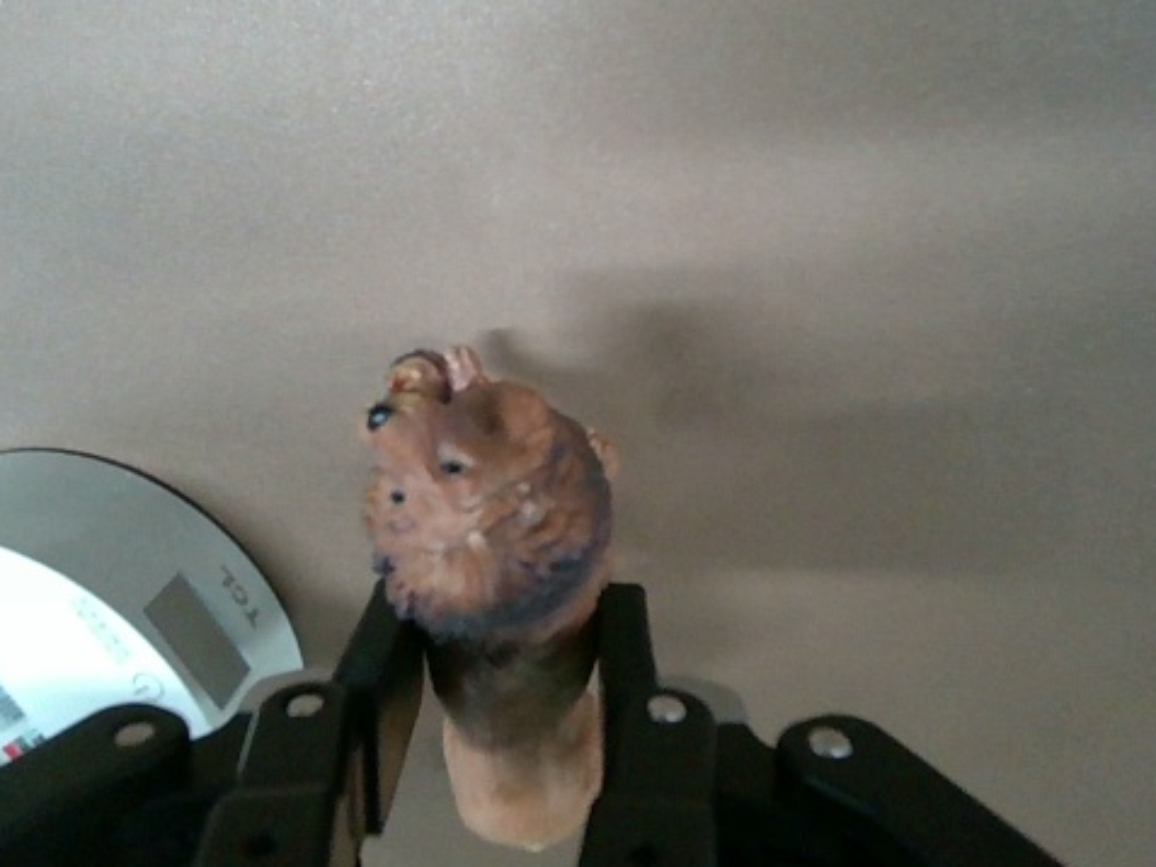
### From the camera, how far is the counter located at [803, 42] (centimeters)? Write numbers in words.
sixteen centimetres

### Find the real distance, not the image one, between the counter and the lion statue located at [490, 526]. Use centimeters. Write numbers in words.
ten centimetres

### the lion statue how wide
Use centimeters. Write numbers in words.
three centimetres

